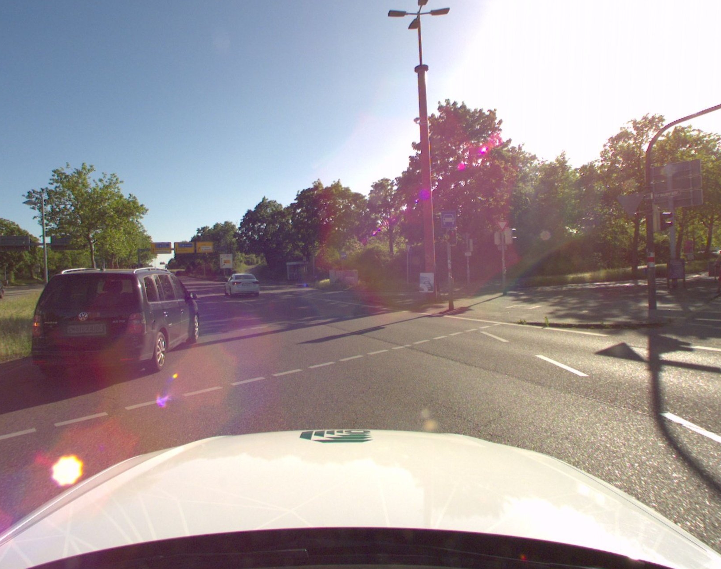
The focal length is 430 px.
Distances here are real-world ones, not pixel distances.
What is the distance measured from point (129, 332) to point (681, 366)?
25.1 ft

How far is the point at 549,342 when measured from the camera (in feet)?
27.8

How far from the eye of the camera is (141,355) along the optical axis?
569cm

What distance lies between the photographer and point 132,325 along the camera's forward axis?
5536 millimetres

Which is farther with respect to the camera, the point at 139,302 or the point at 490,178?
the point at 490,178

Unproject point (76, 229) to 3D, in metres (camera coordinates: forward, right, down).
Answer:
(33.08, -23.15, -4.41)

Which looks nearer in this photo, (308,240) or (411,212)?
(411,212)

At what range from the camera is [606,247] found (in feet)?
164

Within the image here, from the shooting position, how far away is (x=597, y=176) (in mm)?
34850

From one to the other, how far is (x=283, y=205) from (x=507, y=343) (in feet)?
205

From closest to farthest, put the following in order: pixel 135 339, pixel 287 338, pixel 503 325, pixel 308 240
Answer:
pixel 135 339 < pixel 287 338 < pixel 503 325 < pixel 308 240

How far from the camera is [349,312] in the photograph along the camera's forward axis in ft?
49.4

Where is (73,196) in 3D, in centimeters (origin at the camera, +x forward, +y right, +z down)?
(3748, -2651, -799)

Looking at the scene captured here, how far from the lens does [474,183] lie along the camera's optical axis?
100 ft

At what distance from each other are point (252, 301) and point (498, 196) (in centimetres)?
2169

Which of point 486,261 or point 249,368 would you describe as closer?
point 249,368

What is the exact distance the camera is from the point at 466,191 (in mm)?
36672

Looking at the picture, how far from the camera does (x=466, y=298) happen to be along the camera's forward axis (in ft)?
61.8

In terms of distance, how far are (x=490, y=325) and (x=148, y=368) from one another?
8067 millimetres

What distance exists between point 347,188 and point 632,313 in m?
39.2

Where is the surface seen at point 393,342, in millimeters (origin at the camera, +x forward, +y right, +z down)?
(8681, 617, 1137)

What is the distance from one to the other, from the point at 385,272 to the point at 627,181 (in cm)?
1882

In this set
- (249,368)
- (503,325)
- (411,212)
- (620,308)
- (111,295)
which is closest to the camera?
(111,295)
